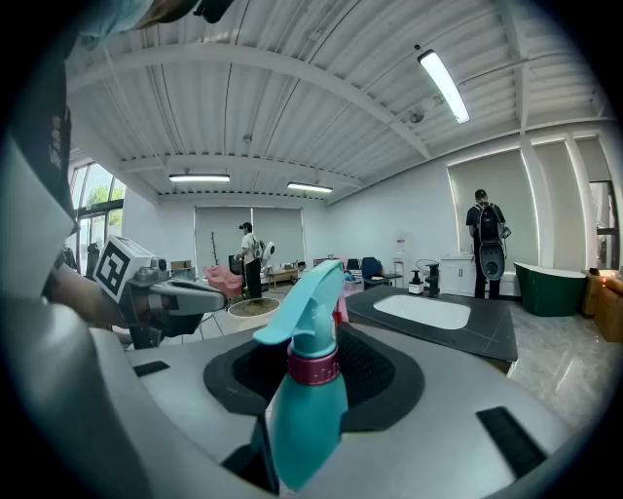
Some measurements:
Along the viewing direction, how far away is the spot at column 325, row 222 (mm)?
5544 millimeters
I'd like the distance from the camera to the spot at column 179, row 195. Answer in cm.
337.8 centimeters
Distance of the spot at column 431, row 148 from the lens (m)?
2.140 meters
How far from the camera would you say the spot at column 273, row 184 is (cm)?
389.6 centimeters
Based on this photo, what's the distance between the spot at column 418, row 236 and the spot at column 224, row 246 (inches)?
206.6 inches
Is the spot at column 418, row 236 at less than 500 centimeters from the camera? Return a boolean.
true
